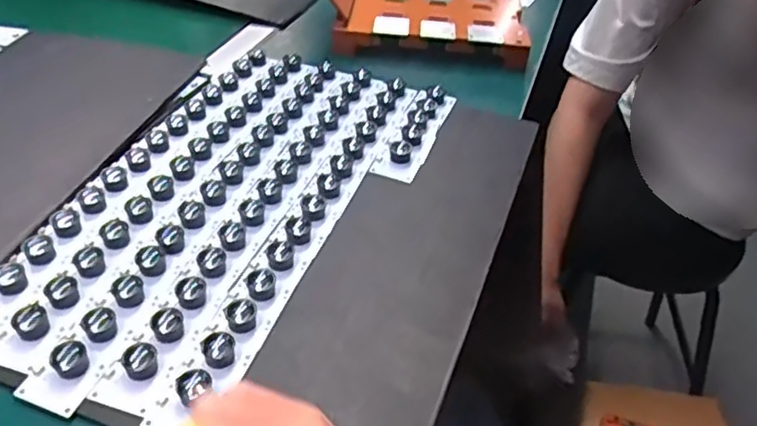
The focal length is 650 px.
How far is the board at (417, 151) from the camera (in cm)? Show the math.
Edge pixels: (425, 90), (380, 176)
True span ≈ 10.1 cm
Span in the image = √((425 - 380)² + (176 - 90)²) = 97 px
Distance = focal length · true span / span in the image = 650 · 10.1 / 97 = 67.7 cm
